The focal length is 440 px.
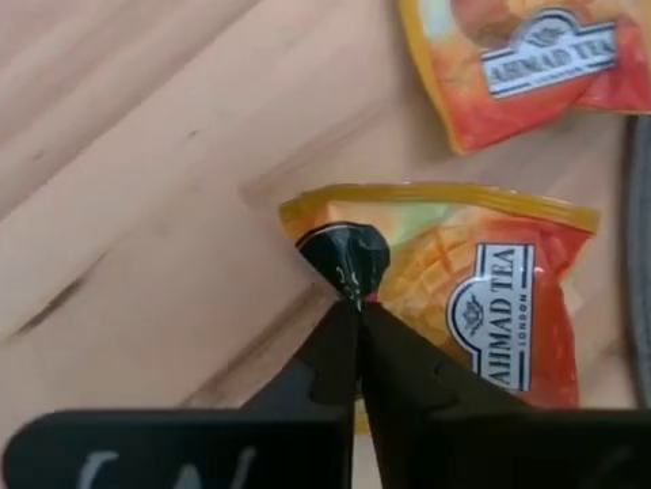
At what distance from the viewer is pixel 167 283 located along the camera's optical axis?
10.0cm

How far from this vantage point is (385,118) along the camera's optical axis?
0.340 ft

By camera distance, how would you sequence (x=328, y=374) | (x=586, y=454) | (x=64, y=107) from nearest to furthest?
(x=586, y=454)
(x=328, y=374)
(x=64, y=107)

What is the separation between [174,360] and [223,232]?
0.032m

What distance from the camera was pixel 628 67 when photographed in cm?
10.2

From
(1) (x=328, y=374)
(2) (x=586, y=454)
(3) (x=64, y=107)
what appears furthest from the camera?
(3) (x=64, y=107)

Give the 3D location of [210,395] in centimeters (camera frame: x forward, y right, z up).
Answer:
(10.2, -2.7, -3.6)

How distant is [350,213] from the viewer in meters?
0.100

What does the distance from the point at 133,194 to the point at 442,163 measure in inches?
2.84

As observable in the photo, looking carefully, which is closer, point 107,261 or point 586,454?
point 586,454

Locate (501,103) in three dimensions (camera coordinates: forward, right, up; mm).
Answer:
(100, 40, 32)

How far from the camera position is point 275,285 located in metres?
0.103

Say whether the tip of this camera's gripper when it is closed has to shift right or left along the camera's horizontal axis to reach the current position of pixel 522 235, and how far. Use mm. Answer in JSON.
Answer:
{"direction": "right", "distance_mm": 37}

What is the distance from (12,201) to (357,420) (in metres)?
0.092

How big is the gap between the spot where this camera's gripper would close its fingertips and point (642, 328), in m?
0.074

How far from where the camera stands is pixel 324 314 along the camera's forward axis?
98 mm

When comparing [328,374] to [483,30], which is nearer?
[328,374]

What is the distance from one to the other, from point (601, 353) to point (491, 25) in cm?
8.7

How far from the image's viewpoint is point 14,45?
9.2 centimetres

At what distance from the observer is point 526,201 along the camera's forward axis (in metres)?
0.102

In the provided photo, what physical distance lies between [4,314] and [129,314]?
0.088 ft

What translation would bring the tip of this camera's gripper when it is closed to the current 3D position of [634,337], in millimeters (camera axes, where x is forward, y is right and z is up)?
(5, 72, -4)

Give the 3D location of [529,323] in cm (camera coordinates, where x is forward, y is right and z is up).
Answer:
(10.0, 4.7, -1.8)

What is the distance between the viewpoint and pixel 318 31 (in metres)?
0.101

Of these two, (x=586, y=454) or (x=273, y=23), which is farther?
(x=273, y=23)
